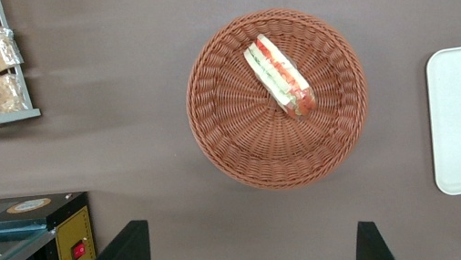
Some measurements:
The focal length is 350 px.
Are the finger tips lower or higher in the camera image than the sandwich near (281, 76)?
lower
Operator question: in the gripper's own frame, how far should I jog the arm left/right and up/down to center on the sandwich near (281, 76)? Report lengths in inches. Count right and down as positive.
0.5, -1.8
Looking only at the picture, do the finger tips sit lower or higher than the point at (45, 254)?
higher
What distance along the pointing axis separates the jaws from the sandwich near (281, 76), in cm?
36.5
